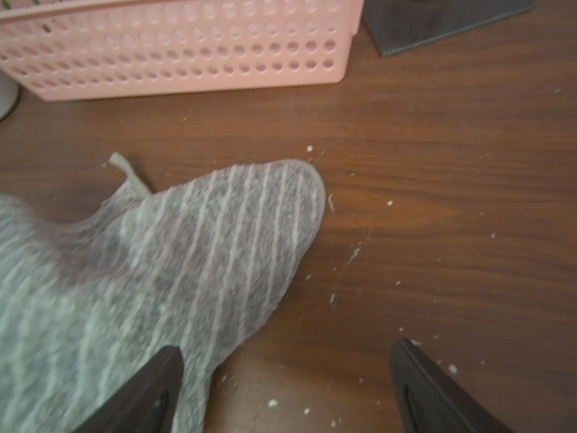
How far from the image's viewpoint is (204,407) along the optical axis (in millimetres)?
146

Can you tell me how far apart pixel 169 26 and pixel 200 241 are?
0.15 meters

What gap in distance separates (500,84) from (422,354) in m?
0.23

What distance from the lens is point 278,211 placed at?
175 mm

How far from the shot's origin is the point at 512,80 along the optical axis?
209 mm

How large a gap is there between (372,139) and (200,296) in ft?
0.57

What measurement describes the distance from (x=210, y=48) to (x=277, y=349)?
0.22 m

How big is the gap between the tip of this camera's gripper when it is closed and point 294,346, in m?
0.08

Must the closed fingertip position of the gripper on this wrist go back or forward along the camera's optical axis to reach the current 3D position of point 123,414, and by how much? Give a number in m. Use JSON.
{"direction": "back", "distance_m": 0.035}

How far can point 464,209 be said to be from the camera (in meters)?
0.18

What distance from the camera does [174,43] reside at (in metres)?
0.19

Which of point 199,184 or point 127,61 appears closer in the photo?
point 199,184

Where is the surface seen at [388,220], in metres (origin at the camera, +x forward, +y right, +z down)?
(0.184, 0.074, 0.003)

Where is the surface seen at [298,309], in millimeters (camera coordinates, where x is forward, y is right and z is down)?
(171, 7, 61)

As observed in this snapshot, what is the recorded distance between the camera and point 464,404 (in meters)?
0.07

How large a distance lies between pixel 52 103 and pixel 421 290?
0.42 metres

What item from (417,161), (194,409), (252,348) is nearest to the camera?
(194,409)

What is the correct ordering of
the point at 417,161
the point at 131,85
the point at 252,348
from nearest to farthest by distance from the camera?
the point at 252,348 < the point at 417,161 < the point at 131,85

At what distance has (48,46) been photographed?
7.52 inches

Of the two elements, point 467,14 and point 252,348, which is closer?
point 252,348

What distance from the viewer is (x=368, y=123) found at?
0.21 meters

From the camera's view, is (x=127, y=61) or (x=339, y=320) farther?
(x=127, y=61)

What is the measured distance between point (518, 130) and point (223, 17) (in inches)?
9.24

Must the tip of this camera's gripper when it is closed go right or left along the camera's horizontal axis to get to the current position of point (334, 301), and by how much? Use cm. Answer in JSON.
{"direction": "right", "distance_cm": 3.7}

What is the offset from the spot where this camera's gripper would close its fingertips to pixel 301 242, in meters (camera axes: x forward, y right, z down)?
(0.077, 0.014, -0.034)

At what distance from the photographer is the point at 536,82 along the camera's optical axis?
206 millimetres

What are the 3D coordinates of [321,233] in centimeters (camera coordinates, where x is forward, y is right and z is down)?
(18.6, 2.5, 1.2)
